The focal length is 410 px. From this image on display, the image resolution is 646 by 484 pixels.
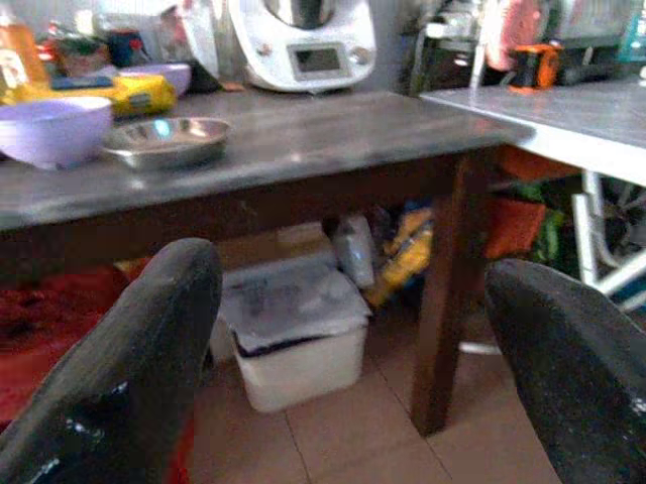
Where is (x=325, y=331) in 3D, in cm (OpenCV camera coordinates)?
(-0.4, 20.3, 93.9)

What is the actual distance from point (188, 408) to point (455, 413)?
107.0 centimetres

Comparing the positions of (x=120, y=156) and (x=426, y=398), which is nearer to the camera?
(x=120, y=156)

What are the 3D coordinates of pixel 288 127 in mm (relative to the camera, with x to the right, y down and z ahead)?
(-61, -179, 636)

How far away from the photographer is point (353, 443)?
0.956 metres

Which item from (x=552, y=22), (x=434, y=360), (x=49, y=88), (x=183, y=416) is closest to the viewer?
(x=183, y=416)

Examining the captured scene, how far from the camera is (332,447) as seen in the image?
3.120 ft

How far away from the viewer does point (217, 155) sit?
0.494 m

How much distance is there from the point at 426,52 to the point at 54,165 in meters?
0.898

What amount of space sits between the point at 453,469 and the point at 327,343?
0.387m

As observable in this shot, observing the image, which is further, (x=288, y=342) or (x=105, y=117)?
(x=288, y=342)

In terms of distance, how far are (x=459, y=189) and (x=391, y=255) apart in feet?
1.557

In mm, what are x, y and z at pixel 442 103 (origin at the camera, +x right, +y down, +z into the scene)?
(226, -273, 796)

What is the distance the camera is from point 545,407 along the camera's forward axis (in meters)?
0.078

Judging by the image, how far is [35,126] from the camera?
1.425 ft

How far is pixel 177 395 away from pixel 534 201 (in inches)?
48.65

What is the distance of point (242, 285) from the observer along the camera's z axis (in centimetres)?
105.0

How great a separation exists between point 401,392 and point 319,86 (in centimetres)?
78.4

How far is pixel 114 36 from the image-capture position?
2.849 ft

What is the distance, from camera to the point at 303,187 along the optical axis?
1.630 feet

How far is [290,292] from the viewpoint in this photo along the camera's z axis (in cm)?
101.3

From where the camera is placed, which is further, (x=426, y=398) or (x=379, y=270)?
(x=379, y=270)

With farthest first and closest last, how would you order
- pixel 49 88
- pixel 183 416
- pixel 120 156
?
pixel 49 88, pixel 120 156, pixel 183 416
